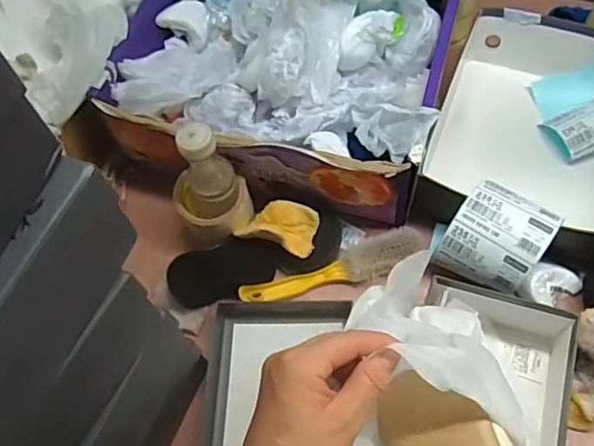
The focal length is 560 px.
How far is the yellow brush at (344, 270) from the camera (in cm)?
68.6
